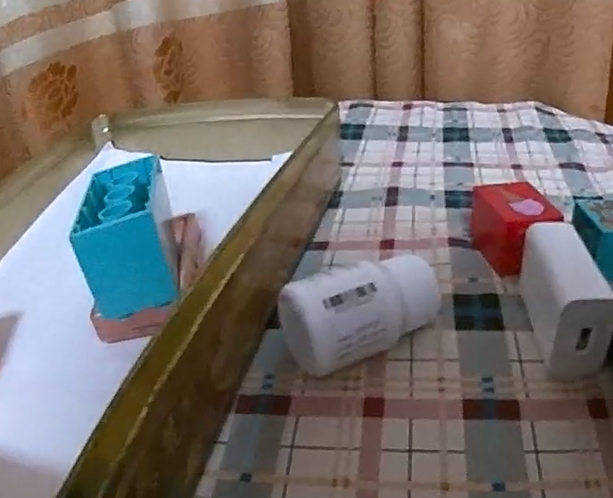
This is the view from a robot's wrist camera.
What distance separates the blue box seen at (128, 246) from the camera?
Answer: I'd say 168mm.
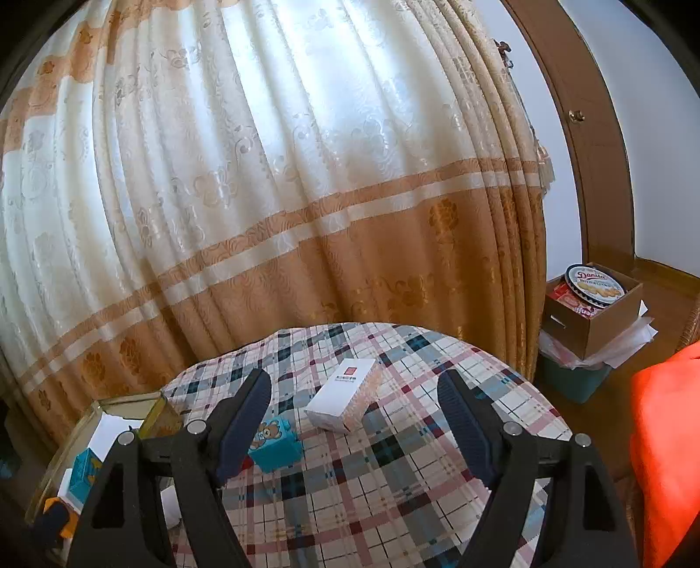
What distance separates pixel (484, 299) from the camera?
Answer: I'd say 603mm.
